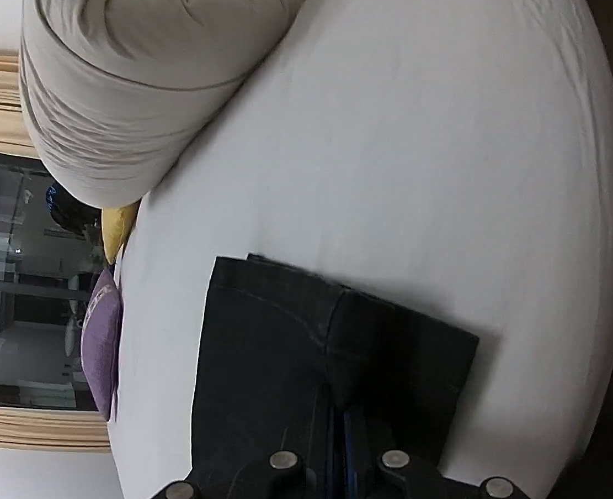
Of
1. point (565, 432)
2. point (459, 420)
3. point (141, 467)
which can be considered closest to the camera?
point (565, 432)

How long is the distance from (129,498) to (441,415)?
3.296ft

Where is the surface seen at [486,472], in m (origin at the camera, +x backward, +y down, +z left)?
(-0.101, 0.087, -0.072)

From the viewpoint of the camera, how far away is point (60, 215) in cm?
213.4

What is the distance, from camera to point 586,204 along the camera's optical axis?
9.9 centimetres

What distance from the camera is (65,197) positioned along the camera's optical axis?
6.866 feet

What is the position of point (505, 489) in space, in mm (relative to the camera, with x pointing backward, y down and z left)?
(-58, 58, -50)

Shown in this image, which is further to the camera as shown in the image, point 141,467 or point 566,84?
point 141,467

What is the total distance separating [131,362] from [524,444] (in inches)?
33.17

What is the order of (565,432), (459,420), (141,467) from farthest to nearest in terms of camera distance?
1. (141,467)
2. (459,420)
3. (565,432)

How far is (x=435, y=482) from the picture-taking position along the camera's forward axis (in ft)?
0.212

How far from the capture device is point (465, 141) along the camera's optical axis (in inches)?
5.77

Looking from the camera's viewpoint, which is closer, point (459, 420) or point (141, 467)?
point (459, 420)

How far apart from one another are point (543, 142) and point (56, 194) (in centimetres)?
276.8

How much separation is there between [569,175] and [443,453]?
0.130 metres

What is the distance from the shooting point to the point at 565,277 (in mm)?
100

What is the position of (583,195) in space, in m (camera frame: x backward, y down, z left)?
(-0.100, -0.026, -0.106)

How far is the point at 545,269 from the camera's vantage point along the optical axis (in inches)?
4.22

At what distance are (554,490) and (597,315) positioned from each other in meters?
0.069

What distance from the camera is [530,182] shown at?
119 mm

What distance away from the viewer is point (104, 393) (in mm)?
922

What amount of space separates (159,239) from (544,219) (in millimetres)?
632
